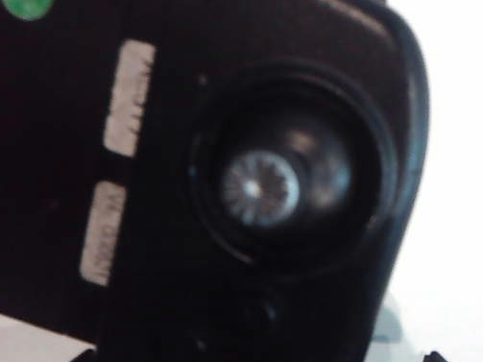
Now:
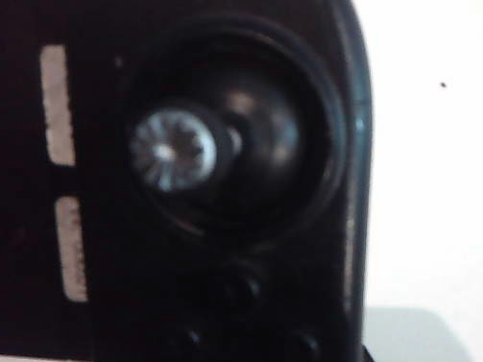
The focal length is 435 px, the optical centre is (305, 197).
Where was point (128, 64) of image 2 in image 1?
moved
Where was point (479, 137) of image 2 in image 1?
out of view
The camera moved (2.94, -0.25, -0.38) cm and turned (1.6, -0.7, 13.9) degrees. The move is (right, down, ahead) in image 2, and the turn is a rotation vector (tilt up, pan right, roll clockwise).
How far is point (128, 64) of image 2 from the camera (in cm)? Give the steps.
Match in image 1: it moved, so can't triangulate
Depth ≈ 6.7 cm
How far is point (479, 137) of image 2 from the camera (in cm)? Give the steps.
Match in image 1: out of view, so can't triangulate
Depth ≈ 9.8 cm
